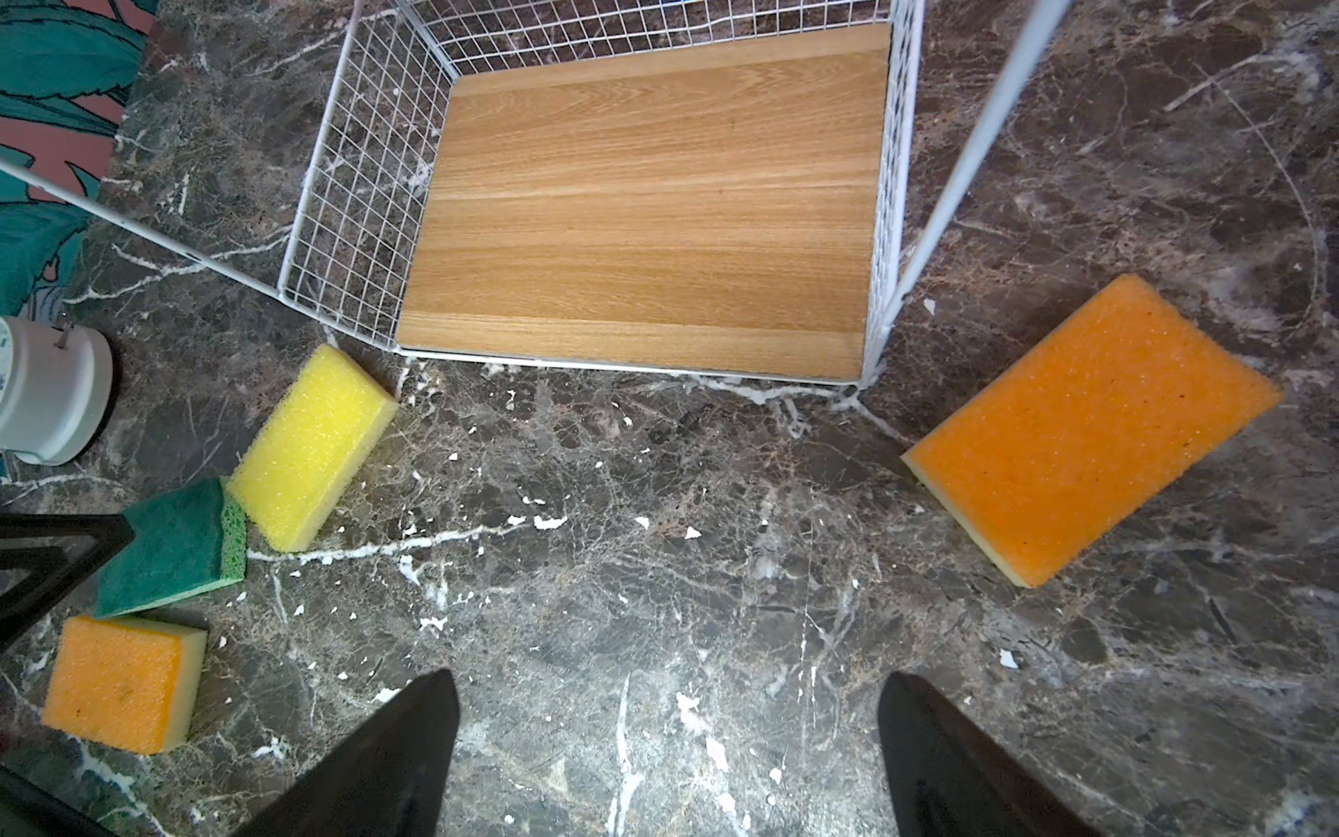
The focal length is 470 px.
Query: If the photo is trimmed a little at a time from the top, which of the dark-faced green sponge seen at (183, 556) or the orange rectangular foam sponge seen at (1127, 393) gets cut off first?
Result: the orange rectangular foam sponge
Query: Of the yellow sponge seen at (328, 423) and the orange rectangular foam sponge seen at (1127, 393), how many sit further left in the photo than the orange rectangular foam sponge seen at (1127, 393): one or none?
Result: one
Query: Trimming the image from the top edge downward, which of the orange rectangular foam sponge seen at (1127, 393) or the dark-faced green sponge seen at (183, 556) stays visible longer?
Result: the dark-faced green sponge
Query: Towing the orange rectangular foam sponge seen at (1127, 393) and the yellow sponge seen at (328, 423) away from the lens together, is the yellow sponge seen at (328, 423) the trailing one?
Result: no
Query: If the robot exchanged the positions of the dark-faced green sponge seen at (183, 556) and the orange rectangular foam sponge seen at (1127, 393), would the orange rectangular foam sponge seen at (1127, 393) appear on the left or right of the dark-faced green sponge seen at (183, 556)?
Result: left
